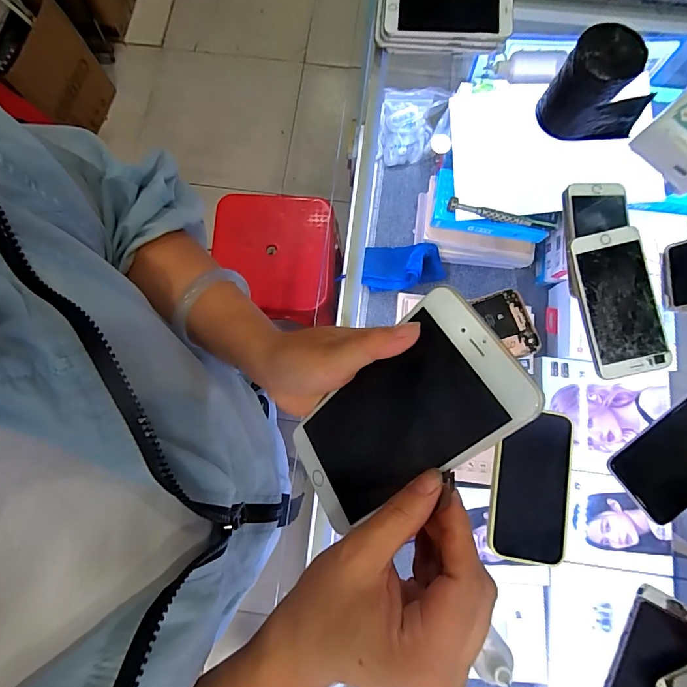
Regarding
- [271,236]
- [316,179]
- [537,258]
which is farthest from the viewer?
[316,179]

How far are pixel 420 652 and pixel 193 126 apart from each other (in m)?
1.702

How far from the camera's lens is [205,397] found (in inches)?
8.90

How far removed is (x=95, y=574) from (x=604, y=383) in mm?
729

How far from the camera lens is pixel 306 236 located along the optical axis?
3.028ft

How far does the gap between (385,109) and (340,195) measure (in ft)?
2.271

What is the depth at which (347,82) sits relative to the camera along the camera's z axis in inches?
56.41

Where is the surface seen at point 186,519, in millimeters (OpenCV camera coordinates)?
(-82, 90, 202)

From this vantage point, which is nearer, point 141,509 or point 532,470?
point 141,509

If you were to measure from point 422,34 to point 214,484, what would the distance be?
1.815 feet

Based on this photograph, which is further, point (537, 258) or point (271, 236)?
point (271, 236)

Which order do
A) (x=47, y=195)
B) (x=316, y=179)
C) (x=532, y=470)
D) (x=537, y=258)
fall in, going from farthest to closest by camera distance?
(x=316, y=179)
(x=537, y=258)
(x=532, y=470)
(x=47, y=195)

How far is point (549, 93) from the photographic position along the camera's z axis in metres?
0.467

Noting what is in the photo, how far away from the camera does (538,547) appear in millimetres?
406

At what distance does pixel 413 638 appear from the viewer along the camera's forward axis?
0.524ft

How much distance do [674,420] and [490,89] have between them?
1.838ft

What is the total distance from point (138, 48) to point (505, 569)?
203.1cm

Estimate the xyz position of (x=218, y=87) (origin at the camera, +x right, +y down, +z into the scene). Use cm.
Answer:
(-49.9, -101.2, 147.3)

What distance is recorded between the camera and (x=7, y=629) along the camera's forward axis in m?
0.145

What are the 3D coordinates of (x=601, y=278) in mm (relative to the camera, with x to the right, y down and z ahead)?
(272, -70, 430)

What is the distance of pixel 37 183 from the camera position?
21.0 cm

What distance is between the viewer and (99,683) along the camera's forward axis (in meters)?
0.142

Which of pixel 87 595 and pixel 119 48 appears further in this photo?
pixel 119 48
